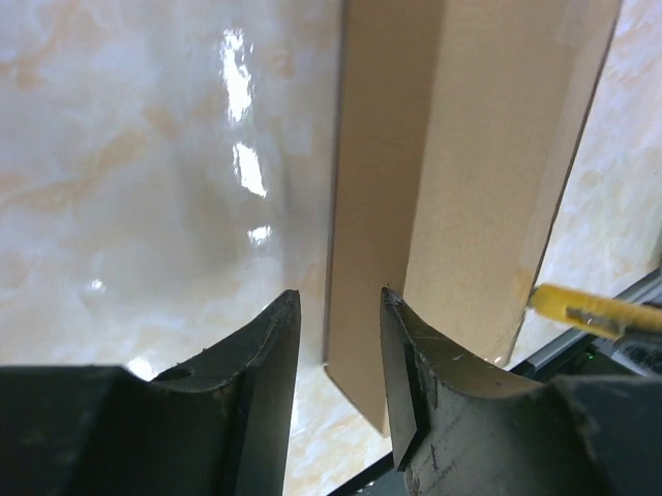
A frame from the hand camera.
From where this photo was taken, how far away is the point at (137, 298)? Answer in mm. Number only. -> 146
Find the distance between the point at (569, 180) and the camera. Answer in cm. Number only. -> 29
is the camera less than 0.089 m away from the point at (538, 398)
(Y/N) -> Y.
